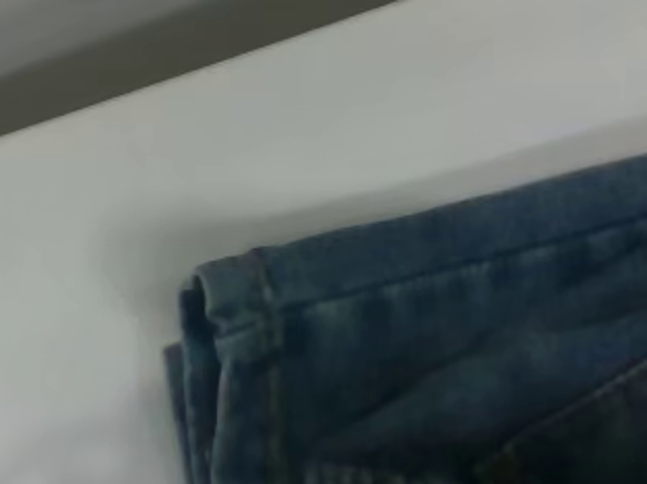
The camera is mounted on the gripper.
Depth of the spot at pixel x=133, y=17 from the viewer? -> 13.9 inches
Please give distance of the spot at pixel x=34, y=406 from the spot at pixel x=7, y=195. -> 2.2 inches
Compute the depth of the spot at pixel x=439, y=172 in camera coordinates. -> 12.3 inches
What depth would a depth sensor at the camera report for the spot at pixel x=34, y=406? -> 12.5 inches
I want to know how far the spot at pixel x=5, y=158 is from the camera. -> 12.8 inches
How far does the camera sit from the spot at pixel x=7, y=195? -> 12.8 inches
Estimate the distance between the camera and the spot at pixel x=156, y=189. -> 12.7 inches
